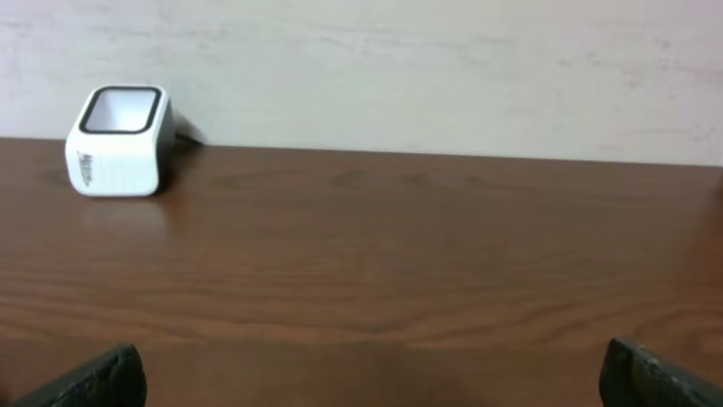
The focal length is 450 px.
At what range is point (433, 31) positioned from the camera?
543mm

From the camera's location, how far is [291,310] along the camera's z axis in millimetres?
344

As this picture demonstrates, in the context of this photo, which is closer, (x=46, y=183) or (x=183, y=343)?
(x=183, y=343)

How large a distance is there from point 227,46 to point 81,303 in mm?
341

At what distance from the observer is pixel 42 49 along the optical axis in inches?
21.51

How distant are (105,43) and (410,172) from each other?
1.307 feet

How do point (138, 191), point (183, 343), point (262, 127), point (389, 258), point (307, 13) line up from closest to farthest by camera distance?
point (183, 343)
point (389, 258)
point (138, 191)
point (307, 13)
point (262, 127)

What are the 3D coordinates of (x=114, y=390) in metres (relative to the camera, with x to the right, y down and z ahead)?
(-0.049, 0.037, 0.088)

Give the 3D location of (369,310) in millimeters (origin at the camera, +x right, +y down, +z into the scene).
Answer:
(7, 83, 349)

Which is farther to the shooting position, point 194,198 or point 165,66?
point 165,66

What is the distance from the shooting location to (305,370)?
0.972ft

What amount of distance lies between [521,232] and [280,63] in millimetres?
344

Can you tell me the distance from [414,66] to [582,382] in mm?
401

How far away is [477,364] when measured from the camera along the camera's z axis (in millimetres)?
307

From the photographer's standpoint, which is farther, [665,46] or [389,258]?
[665,46]

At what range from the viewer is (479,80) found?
1.875ft

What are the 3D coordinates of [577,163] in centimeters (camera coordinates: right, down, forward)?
(29.7, -5.4, 61.9)

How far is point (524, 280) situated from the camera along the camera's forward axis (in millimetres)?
391

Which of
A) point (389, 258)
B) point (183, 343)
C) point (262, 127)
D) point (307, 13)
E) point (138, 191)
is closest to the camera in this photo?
point (183, 343)

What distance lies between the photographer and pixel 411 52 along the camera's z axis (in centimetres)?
55.4

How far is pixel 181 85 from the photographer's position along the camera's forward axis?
22.44 inches

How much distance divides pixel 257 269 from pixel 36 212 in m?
0.242

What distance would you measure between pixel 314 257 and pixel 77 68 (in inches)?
15.86
